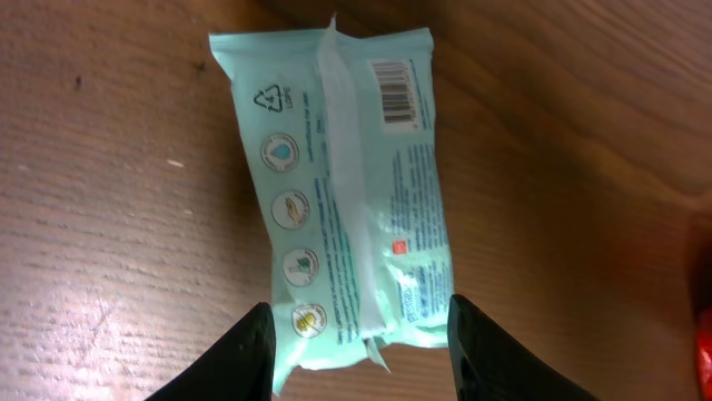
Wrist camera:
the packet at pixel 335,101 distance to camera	0.122 meters
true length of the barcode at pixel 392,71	0.023 meters
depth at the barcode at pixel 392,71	0.129 meters
